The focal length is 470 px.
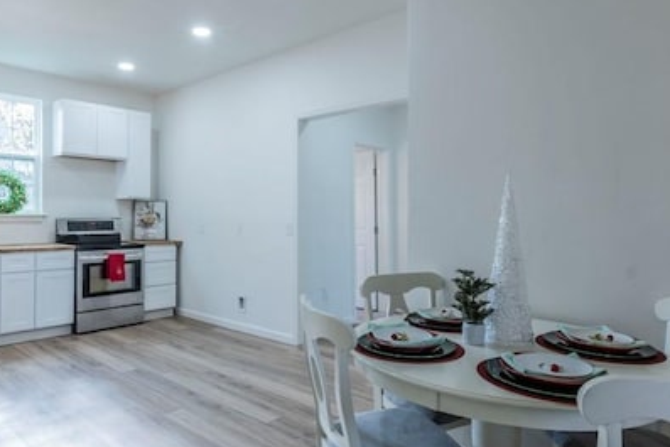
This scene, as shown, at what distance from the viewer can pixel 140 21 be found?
3653 mm

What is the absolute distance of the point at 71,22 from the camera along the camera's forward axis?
11.8ft

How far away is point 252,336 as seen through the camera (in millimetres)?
4729

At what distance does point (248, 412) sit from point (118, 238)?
3060 mm

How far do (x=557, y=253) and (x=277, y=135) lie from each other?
3007 mm

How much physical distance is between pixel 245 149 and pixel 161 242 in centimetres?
160

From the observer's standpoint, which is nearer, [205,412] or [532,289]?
[532,289]

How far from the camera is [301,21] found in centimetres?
382

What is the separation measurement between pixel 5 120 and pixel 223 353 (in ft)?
11.2

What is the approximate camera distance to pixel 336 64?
13.5 feet

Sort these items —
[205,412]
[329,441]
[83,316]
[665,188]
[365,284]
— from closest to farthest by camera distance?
[329,441] < [665,188] < [365,284] < [205,412] < [83,316]

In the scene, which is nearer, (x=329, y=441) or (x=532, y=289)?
(x=329, y=441)

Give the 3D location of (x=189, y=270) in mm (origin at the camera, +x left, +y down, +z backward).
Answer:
(1742, 561, -5482)

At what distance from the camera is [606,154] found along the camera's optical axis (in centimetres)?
205

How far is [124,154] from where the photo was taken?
17.4 ft

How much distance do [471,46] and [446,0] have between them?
29 cm

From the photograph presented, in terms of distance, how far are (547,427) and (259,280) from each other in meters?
3.74

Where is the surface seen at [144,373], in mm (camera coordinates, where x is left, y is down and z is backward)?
(1473, 1153, -3510)

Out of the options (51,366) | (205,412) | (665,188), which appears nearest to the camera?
(665,188)

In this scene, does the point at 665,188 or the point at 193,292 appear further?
the point at 193,292

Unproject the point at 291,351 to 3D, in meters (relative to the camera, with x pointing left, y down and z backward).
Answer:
(0.41, 1.16, -4.27)

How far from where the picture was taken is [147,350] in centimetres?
413

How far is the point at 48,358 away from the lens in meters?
3.82
